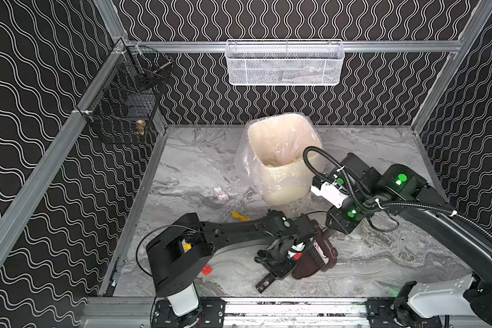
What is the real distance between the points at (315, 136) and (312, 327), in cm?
55.3
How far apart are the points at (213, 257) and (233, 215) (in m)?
0.46
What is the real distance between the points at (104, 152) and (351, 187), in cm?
77.5
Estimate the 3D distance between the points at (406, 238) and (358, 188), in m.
0.53
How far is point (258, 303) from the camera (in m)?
0.79
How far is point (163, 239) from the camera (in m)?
0.48
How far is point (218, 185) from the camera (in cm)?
102.8
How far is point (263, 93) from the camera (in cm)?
114.3
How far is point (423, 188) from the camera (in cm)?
46.9
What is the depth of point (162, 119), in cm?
122.2
